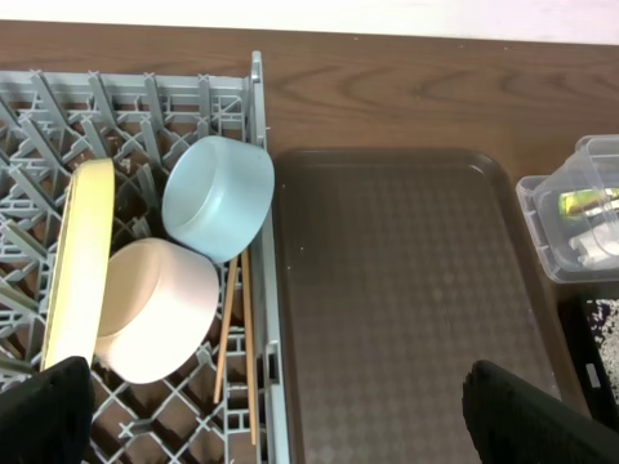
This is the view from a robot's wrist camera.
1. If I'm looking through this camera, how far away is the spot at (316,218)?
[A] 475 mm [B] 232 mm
[A] 475 mm
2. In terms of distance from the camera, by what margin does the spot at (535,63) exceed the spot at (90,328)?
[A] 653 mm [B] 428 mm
[B] 428 mm
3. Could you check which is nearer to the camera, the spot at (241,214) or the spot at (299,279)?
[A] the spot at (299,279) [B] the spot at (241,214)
[B] the spot at (241,214)
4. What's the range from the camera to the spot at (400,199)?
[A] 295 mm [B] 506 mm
[B] 506 mm
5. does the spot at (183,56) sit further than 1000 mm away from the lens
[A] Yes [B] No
[B] No
